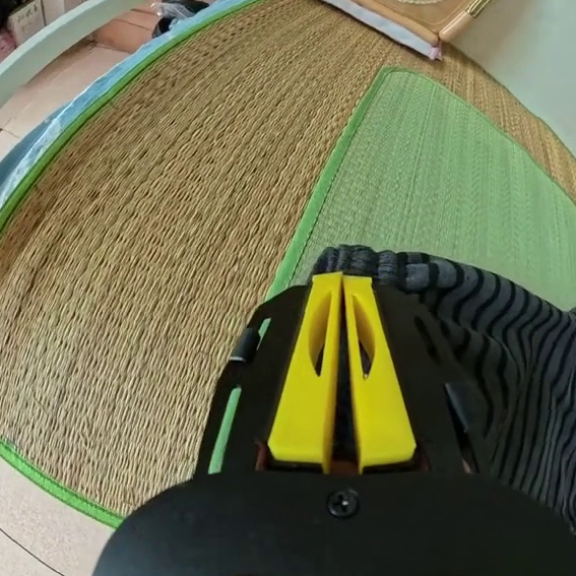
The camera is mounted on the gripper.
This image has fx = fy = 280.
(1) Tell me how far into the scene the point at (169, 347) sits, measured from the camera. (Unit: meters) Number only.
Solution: 0.217
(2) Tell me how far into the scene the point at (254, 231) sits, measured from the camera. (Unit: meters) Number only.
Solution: 0.262
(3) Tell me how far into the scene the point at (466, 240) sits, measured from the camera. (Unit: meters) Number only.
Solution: 0.323
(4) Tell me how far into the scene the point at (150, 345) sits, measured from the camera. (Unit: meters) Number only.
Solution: 0.215
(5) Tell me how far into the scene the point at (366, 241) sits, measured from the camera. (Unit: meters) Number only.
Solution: 0.288
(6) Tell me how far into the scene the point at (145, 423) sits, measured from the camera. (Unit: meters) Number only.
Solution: 0.197
